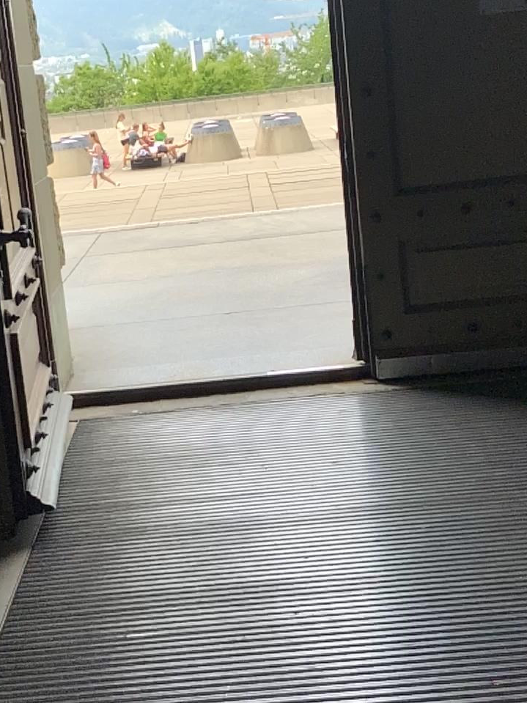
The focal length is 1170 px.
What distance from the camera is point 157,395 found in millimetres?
4974

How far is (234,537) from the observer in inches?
142

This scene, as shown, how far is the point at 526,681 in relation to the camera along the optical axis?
2.72m

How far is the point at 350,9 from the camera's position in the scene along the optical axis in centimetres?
469

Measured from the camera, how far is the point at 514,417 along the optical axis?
175 inches

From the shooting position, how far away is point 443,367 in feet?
16.5

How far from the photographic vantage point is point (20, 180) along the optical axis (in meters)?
4.77

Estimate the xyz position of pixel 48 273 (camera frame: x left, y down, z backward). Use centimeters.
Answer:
(91, -32, -487)

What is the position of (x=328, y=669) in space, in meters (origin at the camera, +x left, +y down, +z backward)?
(-0.15, 0.74, -2.83)

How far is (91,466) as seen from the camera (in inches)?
169

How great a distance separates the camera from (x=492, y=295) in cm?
499

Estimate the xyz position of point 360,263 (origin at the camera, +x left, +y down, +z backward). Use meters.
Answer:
(-0.41, -0.37, -4.95)

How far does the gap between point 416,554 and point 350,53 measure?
2.24m
